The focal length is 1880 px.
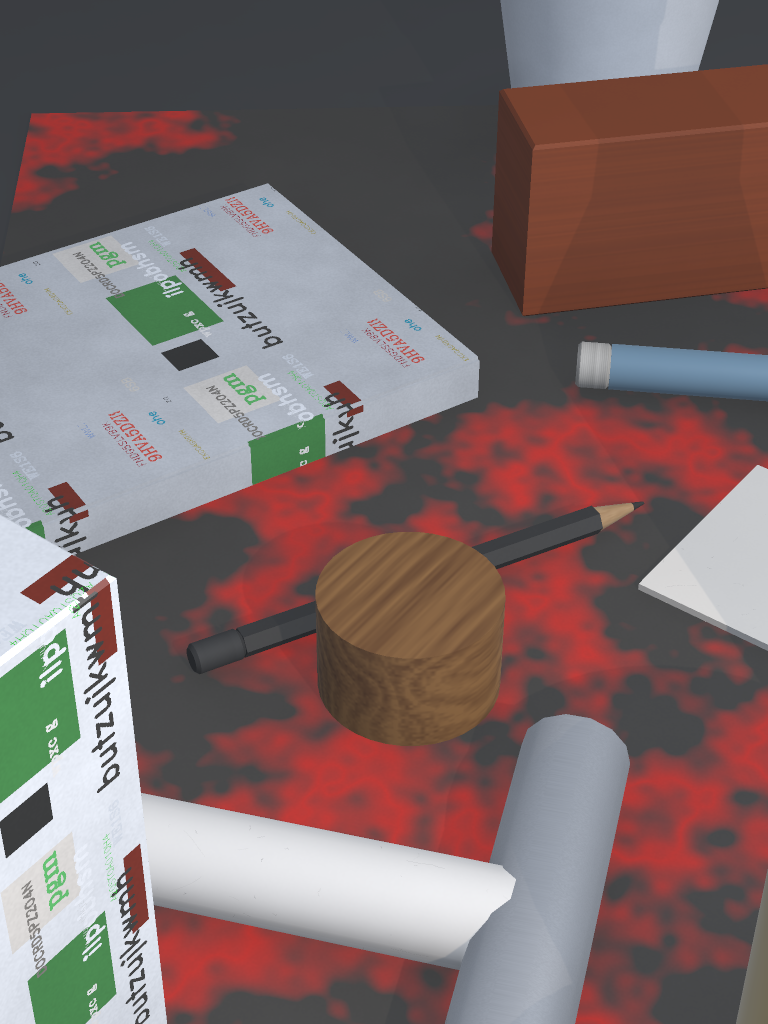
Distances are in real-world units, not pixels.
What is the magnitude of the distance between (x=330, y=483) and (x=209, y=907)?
173 millimetres

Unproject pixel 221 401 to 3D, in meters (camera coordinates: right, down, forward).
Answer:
(-0.049, -0.034, 0.571)

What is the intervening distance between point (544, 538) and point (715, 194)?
6.09 inches

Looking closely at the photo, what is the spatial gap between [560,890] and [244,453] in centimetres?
19.2

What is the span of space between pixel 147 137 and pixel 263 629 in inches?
11.67

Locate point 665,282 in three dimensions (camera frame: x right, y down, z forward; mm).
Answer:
(96, -78, 638)

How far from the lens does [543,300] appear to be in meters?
0.632

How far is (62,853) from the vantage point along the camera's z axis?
309 mm

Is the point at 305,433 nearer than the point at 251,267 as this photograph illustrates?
Yes

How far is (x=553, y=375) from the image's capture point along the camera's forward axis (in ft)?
1.999

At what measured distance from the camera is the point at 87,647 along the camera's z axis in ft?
0.956

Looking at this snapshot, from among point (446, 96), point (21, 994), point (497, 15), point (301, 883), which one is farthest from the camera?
point (497, 15)

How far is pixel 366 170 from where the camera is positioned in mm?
713

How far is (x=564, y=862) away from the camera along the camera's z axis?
1.375 ft

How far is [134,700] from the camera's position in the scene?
19.44 inches

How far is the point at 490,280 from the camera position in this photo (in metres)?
0.654

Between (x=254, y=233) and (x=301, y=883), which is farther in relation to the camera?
(x=254, y=233)
